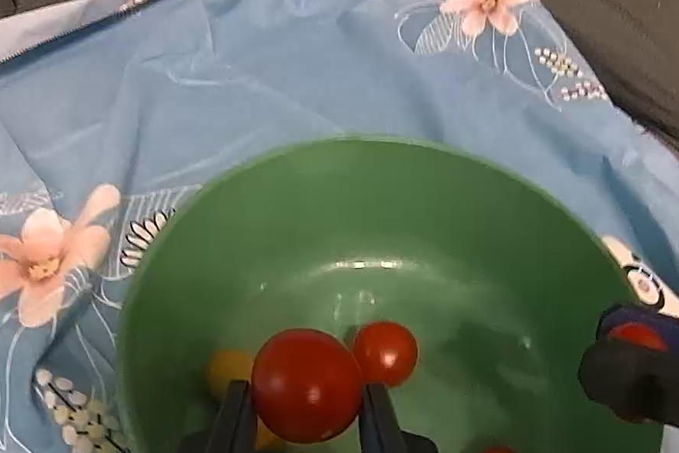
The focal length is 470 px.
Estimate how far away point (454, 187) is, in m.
0.222
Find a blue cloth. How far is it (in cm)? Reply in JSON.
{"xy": [177, 71], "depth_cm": 38.1}
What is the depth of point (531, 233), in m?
0.209
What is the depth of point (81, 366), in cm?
19.3
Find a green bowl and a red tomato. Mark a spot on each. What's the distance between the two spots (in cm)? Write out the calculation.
Green bowl: at (335, 235), depth ≈ 23.7 cm
Red tomato: at (305, 377), depth ≈ 10.7 cm
Difference across the image ≈ 4.6 cm
Depth difference = 23.7 - 10.7 = 13.0 cm
Straight-line distance = sqrt(difference across the image^2 + depth difference^2) = sqrt(4.6^2 + 13.0^2) = 13.8 cm
